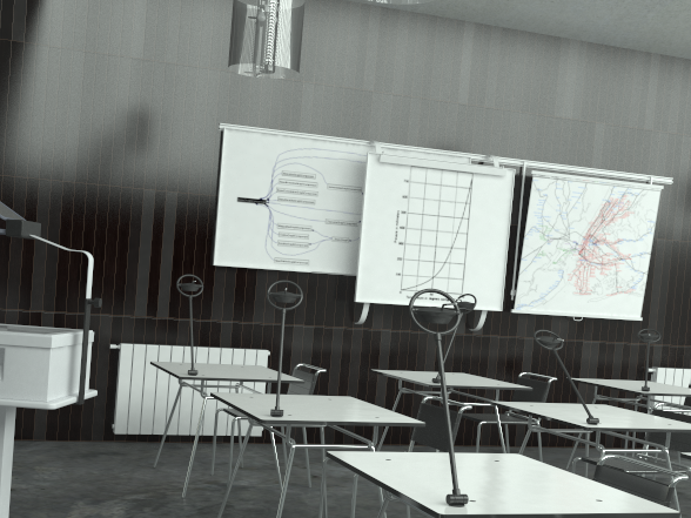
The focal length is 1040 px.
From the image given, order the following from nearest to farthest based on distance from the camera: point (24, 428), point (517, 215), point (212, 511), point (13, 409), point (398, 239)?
point (13, 409) < point (212, 511) < point (24, 428) < point (398, 239) < point (517, 215)

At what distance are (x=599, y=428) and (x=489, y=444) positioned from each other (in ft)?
12.3

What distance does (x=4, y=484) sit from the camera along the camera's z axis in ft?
13.7

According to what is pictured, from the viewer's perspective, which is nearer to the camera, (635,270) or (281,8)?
(281,8)

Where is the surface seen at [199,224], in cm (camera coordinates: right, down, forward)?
(-102, -24, 733)

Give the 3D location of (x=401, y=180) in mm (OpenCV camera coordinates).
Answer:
(405, -567, 7620)

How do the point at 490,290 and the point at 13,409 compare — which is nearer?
the point at 13,409

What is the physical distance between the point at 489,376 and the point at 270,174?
234cm

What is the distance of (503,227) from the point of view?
7.90m

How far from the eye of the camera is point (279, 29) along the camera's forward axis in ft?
17.2

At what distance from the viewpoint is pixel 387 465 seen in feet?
10.2

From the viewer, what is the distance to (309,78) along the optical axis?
25.1 feet

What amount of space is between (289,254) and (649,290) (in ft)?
10.3

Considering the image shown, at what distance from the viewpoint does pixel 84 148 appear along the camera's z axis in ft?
23.2

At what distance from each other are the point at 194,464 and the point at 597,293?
3649mm

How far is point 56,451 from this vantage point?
6.62 m

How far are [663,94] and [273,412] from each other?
18.9 feet

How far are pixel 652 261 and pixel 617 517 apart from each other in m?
6.31

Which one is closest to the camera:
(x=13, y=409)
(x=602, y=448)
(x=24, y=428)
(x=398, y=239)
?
(x=13, y=409)

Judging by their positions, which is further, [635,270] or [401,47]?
[635,270]

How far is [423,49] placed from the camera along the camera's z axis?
7.95 m

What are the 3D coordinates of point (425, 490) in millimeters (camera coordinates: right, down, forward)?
(217, 623, 2769)

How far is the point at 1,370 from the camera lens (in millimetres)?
3951
